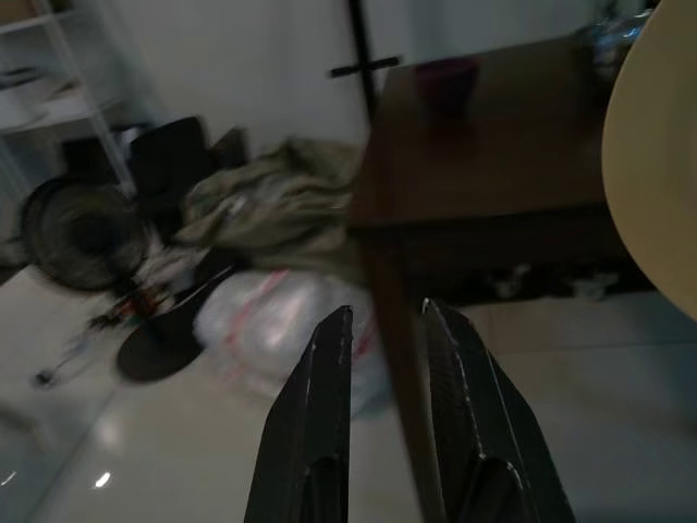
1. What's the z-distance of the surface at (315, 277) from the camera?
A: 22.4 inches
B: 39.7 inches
B
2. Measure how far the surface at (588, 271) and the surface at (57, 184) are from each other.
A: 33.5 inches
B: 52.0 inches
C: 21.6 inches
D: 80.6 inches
B
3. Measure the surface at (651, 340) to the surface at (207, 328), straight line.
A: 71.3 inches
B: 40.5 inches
B
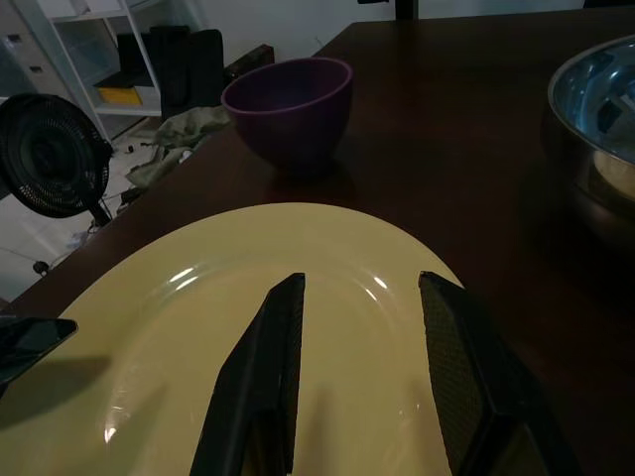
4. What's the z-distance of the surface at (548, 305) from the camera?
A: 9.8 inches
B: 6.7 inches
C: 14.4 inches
B
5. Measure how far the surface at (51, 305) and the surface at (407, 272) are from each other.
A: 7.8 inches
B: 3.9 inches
A
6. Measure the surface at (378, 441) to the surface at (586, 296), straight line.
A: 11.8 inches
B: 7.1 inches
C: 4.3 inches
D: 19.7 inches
C
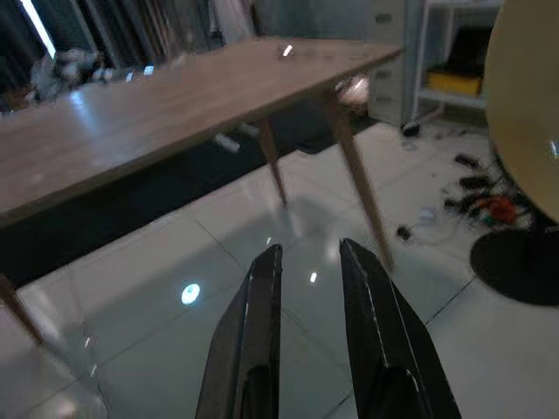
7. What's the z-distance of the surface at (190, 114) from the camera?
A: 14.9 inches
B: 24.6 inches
B
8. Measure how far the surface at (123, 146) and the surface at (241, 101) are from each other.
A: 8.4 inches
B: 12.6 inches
A
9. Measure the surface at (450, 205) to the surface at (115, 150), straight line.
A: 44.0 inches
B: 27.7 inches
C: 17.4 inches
A
